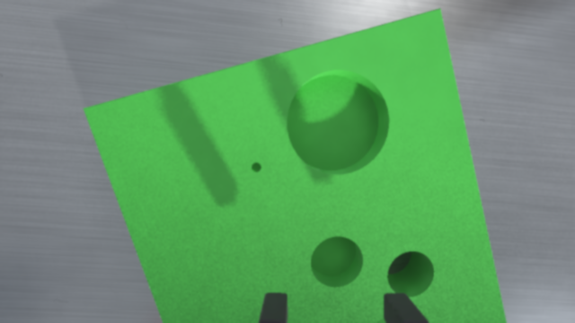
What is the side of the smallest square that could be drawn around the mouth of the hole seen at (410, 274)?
About 23 mm.

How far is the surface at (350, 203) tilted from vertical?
About 90°.

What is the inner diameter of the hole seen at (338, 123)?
About 46 mm.

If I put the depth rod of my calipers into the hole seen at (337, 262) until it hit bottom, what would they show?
About 12 mm.

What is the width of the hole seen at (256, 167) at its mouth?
About 4 mm.

